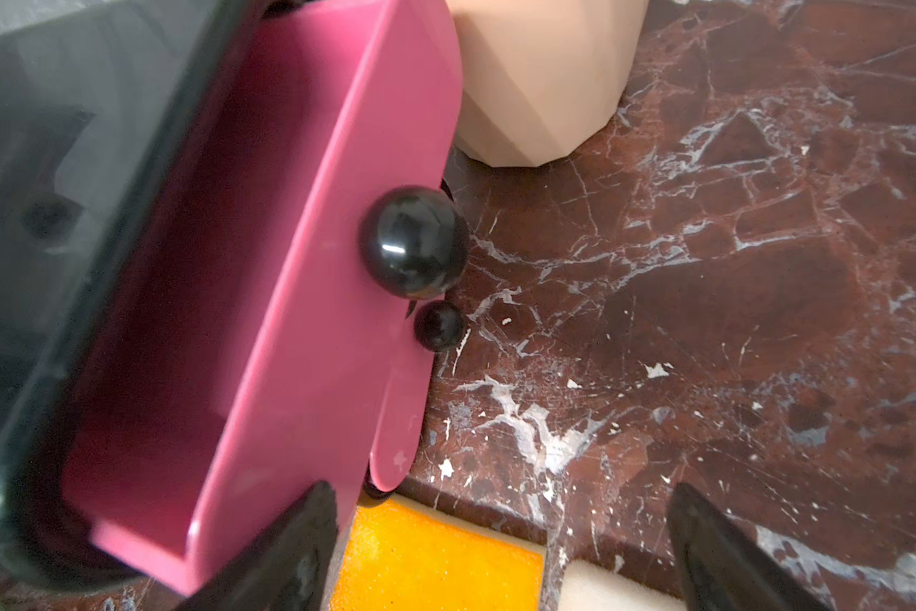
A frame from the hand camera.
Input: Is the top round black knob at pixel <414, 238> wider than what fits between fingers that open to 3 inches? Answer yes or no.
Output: no
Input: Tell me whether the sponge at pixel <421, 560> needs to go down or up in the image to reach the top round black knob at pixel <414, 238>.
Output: up
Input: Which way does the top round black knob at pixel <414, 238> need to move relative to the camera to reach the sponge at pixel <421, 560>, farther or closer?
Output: farther
